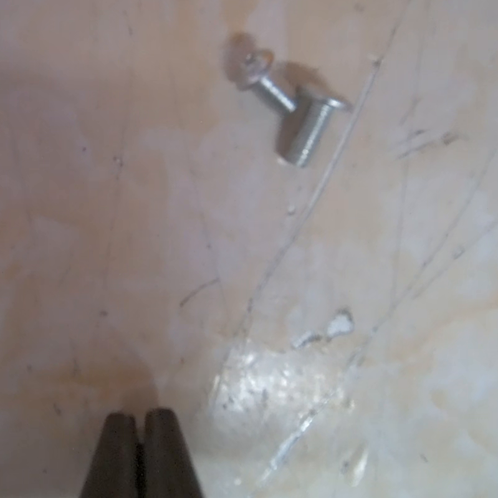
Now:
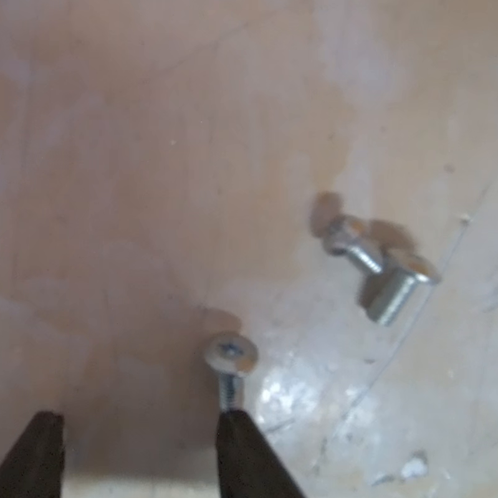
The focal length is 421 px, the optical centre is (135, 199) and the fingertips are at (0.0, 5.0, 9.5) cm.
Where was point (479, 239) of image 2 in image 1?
[390, 81]
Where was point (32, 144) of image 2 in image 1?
out of view
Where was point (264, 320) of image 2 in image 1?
[182, 171]
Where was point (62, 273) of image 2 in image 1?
out of view
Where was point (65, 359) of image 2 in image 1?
out of view
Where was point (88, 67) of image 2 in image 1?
out of view
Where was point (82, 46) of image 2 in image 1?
out of view
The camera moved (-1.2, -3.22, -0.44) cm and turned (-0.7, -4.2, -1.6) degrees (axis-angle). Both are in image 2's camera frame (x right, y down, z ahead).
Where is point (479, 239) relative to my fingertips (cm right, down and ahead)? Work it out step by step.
In image 1: (390, 81)
Lens distortion: small
With the camera's turn undone = (390, 81) rotated by (0.7, 4.2, 1.6) degrees = (439, 77)
Disparity in y = 77 - 239 = -162 px
Pixels from centre = 77 - 199 = -122 px
Depth = (focal length · move down - pixels from centre · move ahead) / disparity = (421 · (-3.22) - (-122) · (-0.44)) / (-162) = (-1355.62 - 53.68) / (-162) = -1409.3 / (-162) = 8.7 cm
Right of the camera = (x - centre x) · depth / focal length = (479 - 135) · 8.7 / 421 = 7.1 cm
Down from the camera = (y - centre y) · depth / focal length = (239 - 199) · 8.7 / 421 = 0.8 cm
From the fingertips = (right, down, depth) - fingertips = (7.1, 0.8, 8.7) - (0.0, 5.0, 9.5) = (7.1, -4.2, -0.8) cm
Is that point where the fingertips would close? no
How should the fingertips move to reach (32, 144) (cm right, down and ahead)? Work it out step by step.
In image 1: out of view, so can't triangulate
Depth ≈ 9.1 cm
Right of the camera = (x - centre x) · depth / focal length = (32 - 135) · 9.1 / 421 = -2.2 cm
Down from the camera = (y - centre y) · depth / focal length = (144 - 199) · 9.1 / 421 = -1.2 cm
From the fingertips = (right, down, depth) - fingertips = (-2.2, -1.2, 9.1) - (0.0, 5.0, 9.5) = (-2.2, -6.2, -0.4) cm
Is that point where the fingertips would close? no
